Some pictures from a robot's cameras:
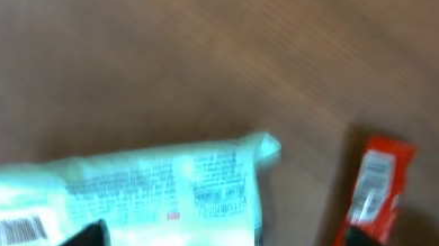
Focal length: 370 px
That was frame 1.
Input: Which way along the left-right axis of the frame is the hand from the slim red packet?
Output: left
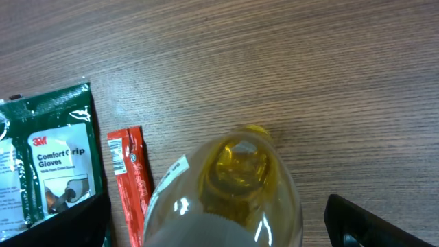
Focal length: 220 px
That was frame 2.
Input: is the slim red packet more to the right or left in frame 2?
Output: left
